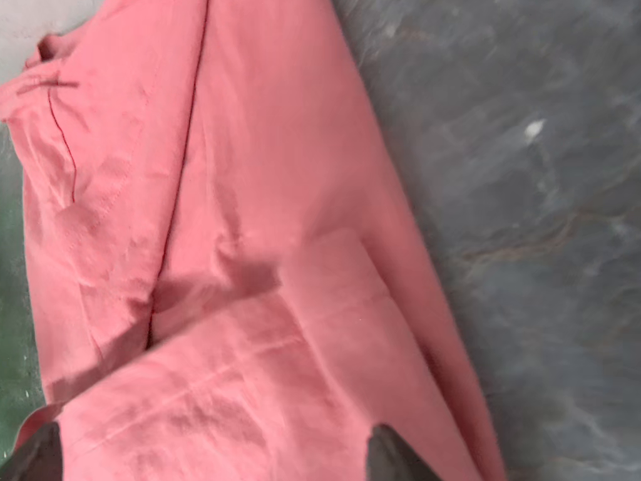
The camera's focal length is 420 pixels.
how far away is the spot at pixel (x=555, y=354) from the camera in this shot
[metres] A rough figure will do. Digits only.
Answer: 0.14
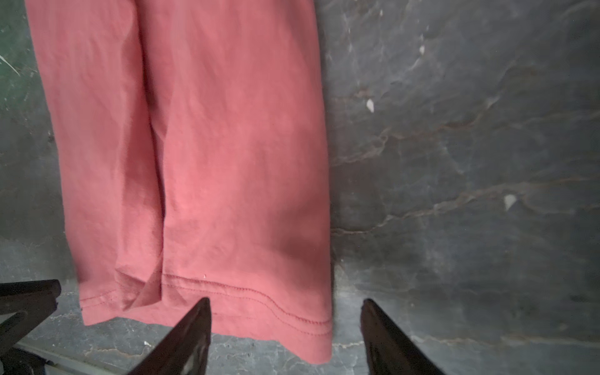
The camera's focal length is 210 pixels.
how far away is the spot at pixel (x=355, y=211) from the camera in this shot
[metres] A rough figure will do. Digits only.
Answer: 0.12
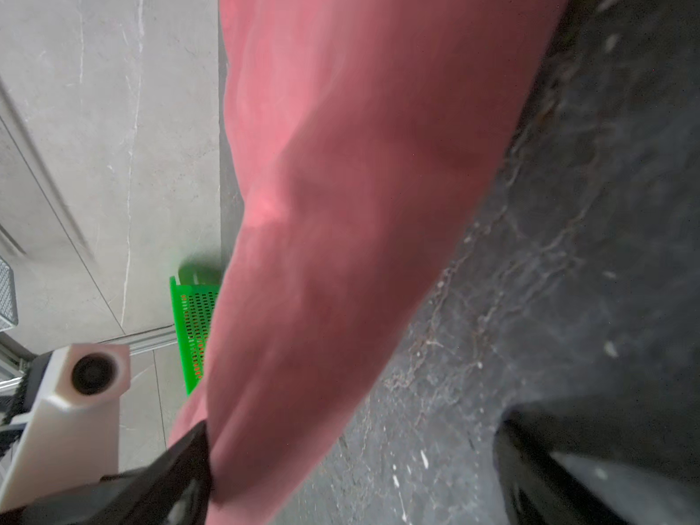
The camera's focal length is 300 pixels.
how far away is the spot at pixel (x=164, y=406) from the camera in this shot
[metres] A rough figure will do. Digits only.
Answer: 0.72
